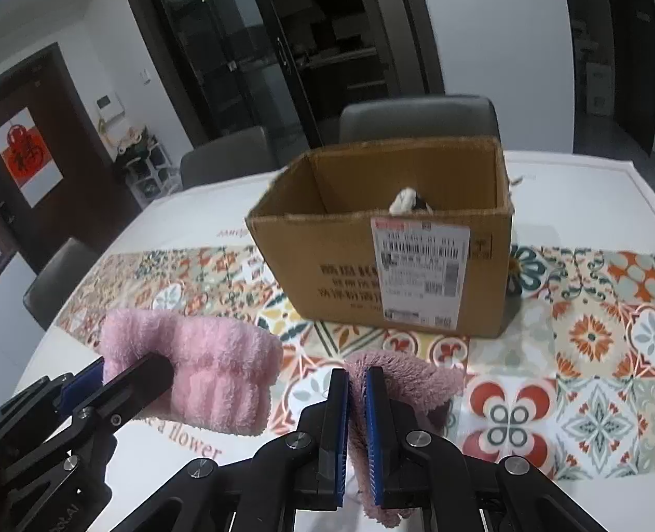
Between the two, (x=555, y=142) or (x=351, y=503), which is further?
(x=555, y=142)

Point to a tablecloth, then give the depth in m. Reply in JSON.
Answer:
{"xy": [610, 350], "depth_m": 0.217}

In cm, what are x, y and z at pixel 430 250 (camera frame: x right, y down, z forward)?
(7.7, -1.2, 23.3)

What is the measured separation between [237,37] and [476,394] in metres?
1.896

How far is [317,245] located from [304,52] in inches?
153.39

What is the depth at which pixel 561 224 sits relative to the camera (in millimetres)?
361

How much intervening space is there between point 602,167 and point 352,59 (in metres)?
3.098

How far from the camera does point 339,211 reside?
427mm

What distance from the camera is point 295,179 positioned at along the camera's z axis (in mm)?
368

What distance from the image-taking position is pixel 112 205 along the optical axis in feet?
6.144

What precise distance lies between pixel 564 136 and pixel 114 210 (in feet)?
8.852

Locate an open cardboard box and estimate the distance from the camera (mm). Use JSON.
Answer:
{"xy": [392, 257], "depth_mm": 254}

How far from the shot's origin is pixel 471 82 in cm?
109.6

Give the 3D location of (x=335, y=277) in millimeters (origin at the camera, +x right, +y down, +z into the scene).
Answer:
(7, 11, 300)

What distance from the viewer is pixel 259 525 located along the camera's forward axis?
0.047 meters

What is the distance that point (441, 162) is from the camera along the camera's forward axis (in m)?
0.320

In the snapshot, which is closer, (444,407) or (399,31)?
(444,407)

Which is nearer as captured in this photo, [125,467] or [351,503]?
[351,503]

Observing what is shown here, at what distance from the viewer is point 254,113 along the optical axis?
1716 millimetres
